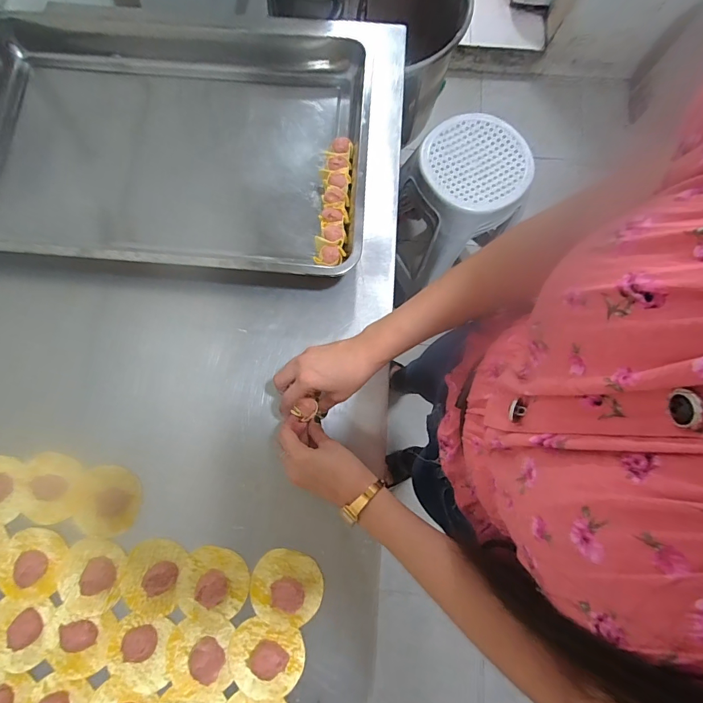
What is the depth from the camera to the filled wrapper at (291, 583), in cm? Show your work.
Edge pixels: (293, 550), (293, 626)
True size across the view ≈ 8.7 cm
Size in pixels = 626 - 550 = 76 px
Focal length ≈ 380 px
Distance = focal length · true size / size in pixels = 380 · 8.7 / 76 = 43.5 cm
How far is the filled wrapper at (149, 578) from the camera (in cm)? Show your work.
Edge pixels: (160, 539), (144, 616)
True size across the view ≈ 9.1 cm
Size in pixels = √((160 - 144)² + (616 - 539)²) = 79 px
Distance = focal length · true size / size in pixels = 380 · 9.1 / 79 = 43.8 cm
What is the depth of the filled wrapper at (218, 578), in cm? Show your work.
Edge pixels: (213, 546), (213, 616)
True size across the view ≈ 8.1 cm
Size in pixels = 616 - 546 = 70 px
Distance = focal length · true size / size in pixels = 380 · 8.1 / 70 = 44.0 cm
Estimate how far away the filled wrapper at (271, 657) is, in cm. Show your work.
Edge pixels: (266, 617), (266, 699)
True size across the view ≈ 9.1 cm
Size in pixels = 699 - 617 = 82 px
Distance = focal length · true size / size in pixels = 380 · 9.1 / 82 = 42.2 cm
